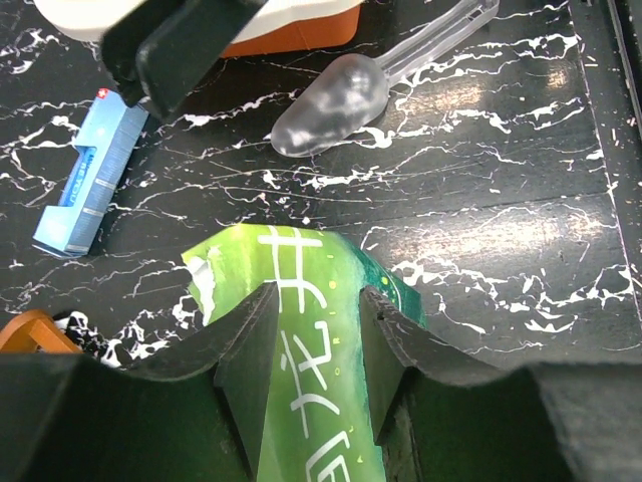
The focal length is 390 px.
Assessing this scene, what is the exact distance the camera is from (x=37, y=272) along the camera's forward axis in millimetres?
400

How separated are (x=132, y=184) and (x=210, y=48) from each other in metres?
0.32

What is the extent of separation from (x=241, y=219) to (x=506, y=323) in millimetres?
249

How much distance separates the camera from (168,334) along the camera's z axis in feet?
1.21

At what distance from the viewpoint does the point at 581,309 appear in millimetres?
311

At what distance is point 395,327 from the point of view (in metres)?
0.10

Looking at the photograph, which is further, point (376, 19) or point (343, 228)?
point (376, 19)

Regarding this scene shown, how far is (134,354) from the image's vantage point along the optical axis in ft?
1.21

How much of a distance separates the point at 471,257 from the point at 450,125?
0.12 meters

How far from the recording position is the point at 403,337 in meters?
0.09

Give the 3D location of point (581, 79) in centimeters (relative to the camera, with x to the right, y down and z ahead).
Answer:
(22.5, -14.3, 33.5)

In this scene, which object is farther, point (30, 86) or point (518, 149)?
point (30, 86)

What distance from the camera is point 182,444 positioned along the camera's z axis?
58mm

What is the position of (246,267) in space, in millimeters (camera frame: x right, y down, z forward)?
(-29, 9, 151)

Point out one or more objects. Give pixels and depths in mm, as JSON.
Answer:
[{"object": "pouch", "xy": [311, 331], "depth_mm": 172}]

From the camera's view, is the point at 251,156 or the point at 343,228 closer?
the point at 343,228

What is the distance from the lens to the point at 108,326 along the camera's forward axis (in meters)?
0.38

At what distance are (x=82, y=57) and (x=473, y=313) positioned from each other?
48.3cm
